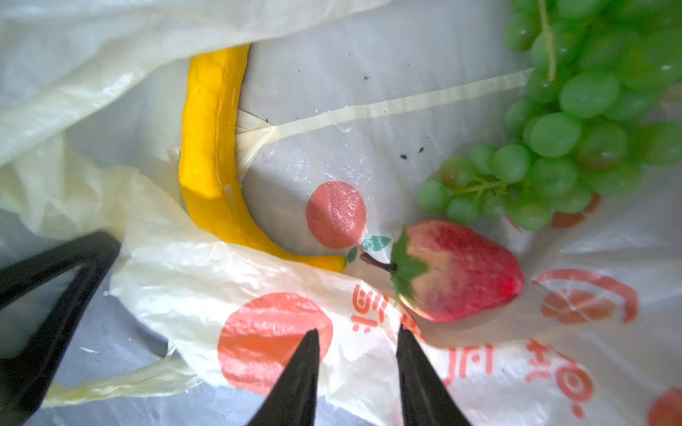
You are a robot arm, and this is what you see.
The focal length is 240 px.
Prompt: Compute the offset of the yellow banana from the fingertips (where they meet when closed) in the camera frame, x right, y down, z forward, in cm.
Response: -8.5, -6.3, 4.7

